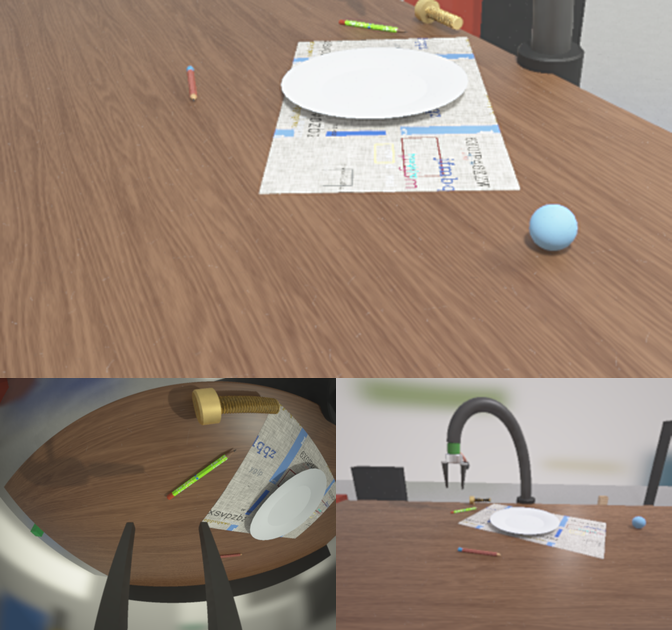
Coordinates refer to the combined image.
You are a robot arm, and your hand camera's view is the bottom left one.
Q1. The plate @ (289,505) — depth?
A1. It's 21.6 centimeters away.

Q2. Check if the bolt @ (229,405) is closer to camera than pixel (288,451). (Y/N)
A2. Y

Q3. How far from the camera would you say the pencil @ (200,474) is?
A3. The depth is 17.6 centimeters.

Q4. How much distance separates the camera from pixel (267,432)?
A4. That's 12.6 centimeters.

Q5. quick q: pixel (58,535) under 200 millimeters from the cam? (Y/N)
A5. N

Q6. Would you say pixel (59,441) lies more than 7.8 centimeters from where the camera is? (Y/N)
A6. Y

